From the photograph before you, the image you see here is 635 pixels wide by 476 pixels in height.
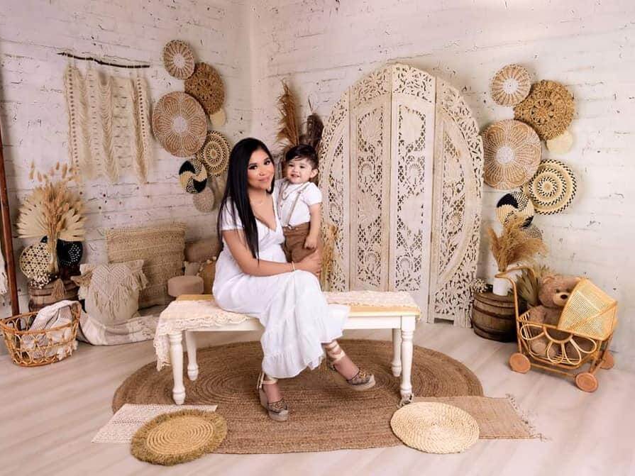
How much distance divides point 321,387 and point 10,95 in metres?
3.13

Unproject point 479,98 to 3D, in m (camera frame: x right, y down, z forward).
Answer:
(1.29, -1.11, 3.86)

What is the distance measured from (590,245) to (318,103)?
2.73 m

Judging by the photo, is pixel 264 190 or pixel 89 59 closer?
pixel 264 190

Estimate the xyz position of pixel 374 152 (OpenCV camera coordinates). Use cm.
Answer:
(48, -73, 415)

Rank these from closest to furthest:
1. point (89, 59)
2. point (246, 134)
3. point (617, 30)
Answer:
point (617, 30), point (89, 59), point (246, 134)

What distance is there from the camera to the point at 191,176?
4868mm

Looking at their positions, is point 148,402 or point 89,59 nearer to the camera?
point 148,402

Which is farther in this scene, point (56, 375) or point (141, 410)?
point (56, 375)

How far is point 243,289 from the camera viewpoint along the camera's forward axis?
2639 millimetres

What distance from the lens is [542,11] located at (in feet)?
11.3

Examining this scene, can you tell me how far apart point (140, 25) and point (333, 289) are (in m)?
2.98

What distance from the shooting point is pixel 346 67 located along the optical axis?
4.59 meters

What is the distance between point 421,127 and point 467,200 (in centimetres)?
70

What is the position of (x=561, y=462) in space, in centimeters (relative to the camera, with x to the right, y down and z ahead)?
(111, 102, 222)

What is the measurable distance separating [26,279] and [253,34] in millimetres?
3365

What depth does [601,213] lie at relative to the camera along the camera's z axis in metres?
3.34

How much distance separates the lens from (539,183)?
11.7ft

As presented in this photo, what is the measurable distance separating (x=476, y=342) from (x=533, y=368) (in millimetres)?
528

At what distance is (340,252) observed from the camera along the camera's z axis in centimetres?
442

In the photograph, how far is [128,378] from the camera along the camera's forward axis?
10.3 ft

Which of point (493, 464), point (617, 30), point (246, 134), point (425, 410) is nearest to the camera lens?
point (493, 464)

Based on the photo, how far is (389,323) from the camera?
8.78 feet
